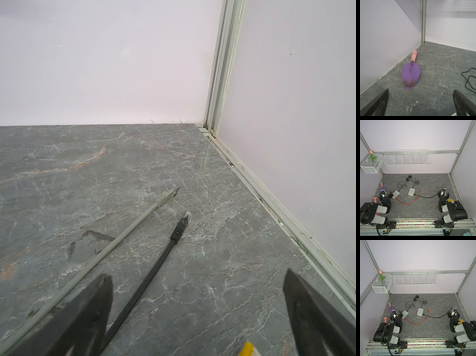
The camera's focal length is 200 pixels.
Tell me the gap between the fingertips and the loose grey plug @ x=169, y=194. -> 19.2 cm
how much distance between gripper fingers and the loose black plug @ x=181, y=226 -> 14.6 cm
